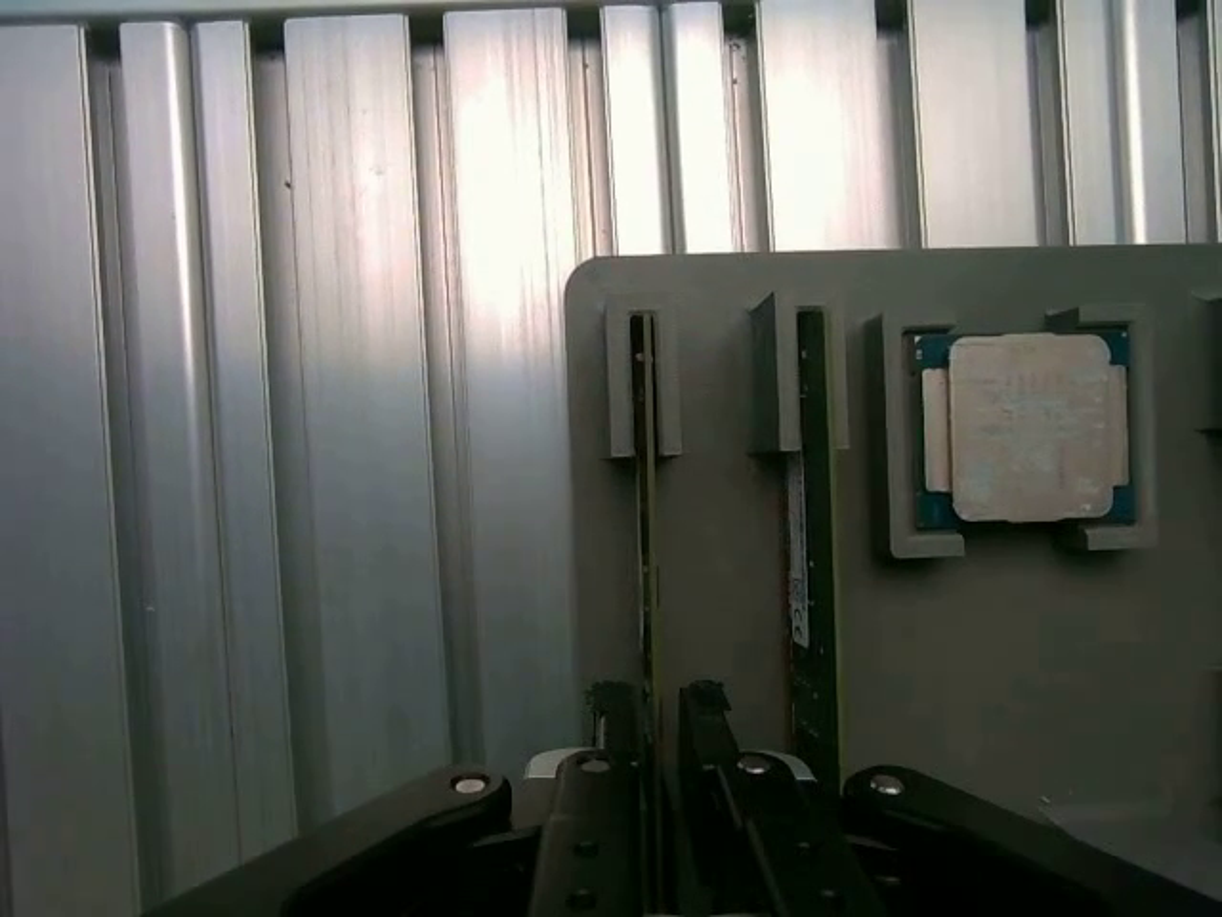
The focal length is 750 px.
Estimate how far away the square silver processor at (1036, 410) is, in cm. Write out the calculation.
Actual size: about 4.3 cm
Opposite edges: (1034, 336), (1040, 521)
Size in the image = sqrt((1040 - 1034)^2 + (521 - 336)^2) = 185 px
Depth = focal length * actual size / size in the image = 750 * 4.3 / 185 = 17.4 cm
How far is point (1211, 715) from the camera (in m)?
0.187
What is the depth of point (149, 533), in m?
0.186
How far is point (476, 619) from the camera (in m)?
0.187
